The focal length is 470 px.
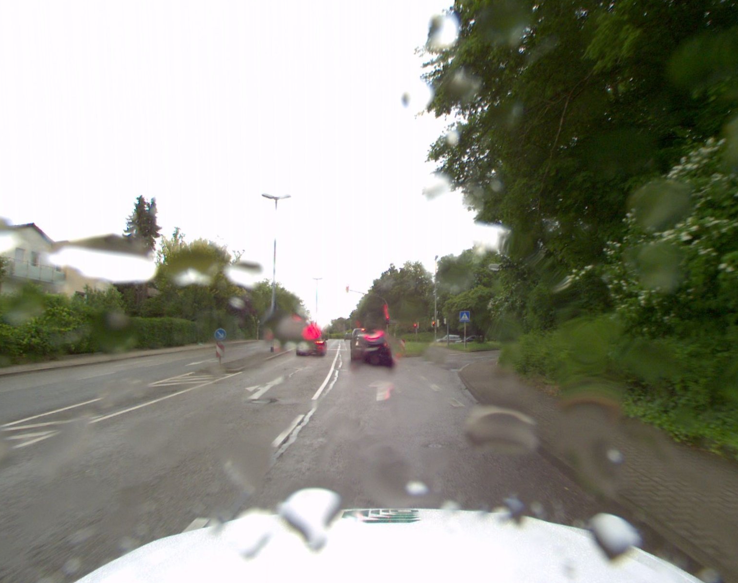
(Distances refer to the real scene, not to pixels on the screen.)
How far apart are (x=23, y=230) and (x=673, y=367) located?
4404 centimetres

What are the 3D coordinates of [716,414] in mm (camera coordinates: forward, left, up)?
(5672, -4327, -1525)

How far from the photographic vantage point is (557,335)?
39.6 feet

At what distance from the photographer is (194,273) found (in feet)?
152

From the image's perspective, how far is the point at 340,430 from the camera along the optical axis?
7.45 m

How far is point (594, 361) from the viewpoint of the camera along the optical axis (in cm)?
884

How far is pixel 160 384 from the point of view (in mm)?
13485

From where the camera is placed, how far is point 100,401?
10.3 meters

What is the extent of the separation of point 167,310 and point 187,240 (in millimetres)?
7973

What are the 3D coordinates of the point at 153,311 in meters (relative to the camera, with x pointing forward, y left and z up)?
(45.35, 20.79, -2.05)

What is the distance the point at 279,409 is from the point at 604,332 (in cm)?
755

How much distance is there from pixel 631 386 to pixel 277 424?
607 centimetres

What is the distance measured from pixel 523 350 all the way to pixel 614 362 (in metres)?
6.49

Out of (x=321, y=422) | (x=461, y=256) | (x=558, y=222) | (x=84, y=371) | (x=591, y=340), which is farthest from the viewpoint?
(x=461, y=256)

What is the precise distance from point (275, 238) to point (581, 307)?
2216 cm

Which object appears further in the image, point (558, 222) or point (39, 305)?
point (39, 305)

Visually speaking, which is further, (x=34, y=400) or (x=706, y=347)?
(x=34, y=400)

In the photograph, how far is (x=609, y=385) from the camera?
8851 mm

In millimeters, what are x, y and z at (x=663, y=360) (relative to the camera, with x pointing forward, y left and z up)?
(6364, -4070, -957)

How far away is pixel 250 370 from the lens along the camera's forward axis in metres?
18.4

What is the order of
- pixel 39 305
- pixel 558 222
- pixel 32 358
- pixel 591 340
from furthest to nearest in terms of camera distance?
pixel 39 305 → pixel 32 358 → pixel 558 222 → pixel 591 340

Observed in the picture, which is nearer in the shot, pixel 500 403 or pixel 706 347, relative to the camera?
pixel 706 347

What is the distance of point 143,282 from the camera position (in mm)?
47273
